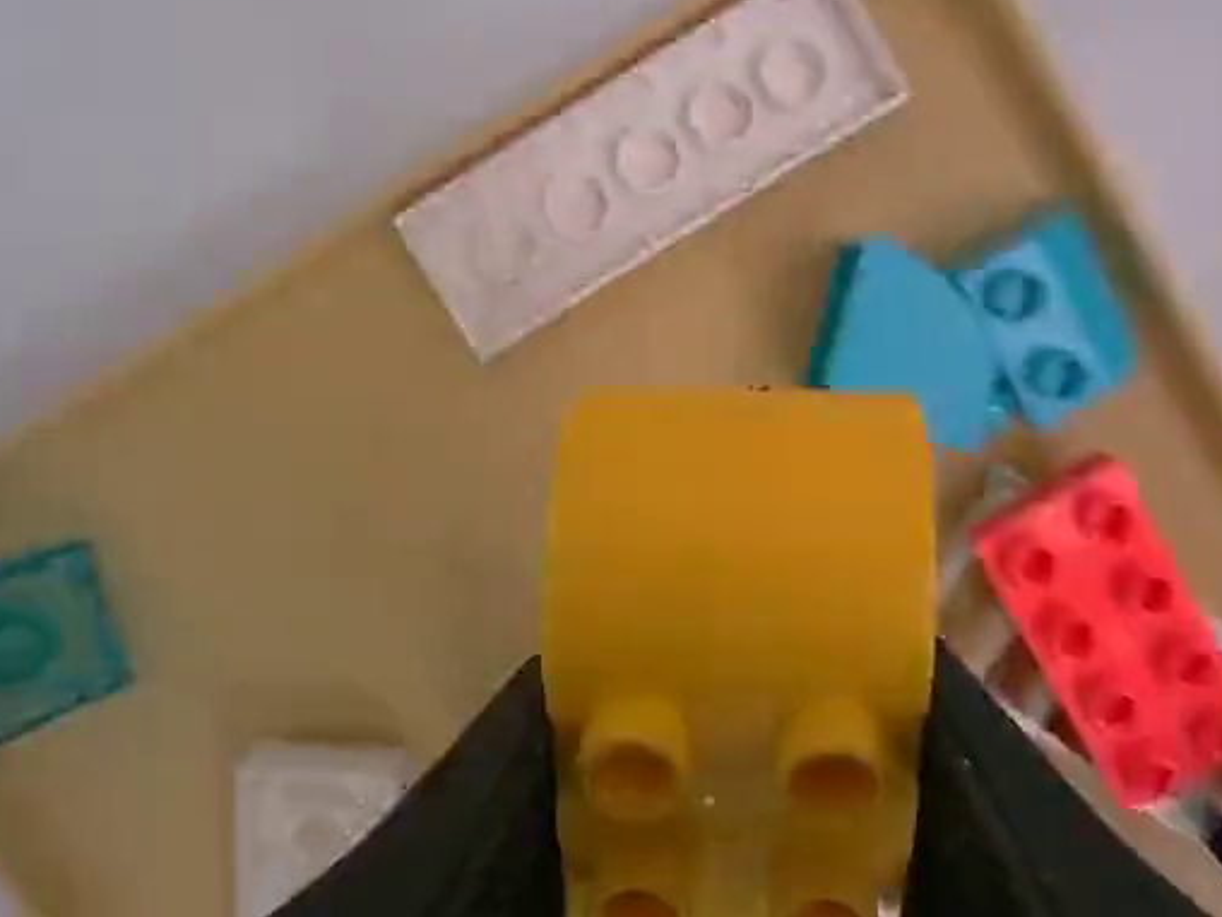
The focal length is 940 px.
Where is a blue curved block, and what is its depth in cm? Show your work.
Pixel: (1059, 328)
Opposite edges: (1011, 238), (1092, 400)
Size in the image = sqrt((1092 - 1011)**2 + (400 - 238)**2) = 181 px
Real size ~ 3.2 cm
Depth = focal length * real size / size in the image = 940 * 3.2 / 181 = 16.6 cm
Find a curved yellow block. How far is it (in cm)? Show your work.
Pixel: (739, 576)
Opposite edges: (544, 655), (929, 655)
Size in the image = 929 - 544 = 385 px
Real size ~ 3.1 cm
Depth = focal length * real size / size in the image = 940 * 3.1 / 385 = 7.6 cm
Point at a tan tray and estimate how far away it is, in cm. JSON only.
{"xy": [311, 489], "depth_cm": 19.5}
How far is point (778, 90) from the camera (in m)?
0.18
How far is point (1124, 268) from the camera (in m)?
0.19
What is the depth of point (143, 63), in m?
0.19
